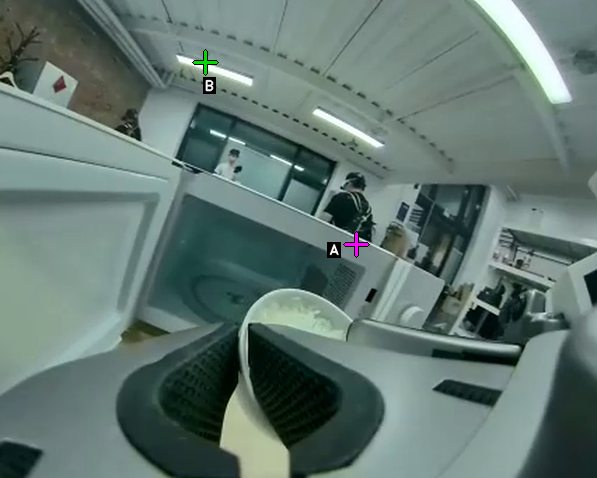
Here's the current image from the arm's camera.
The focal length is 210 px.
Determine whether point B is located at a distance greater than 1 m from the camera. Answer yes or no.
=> Yes.
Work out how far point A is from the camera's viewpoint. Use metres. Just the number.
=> 0.31
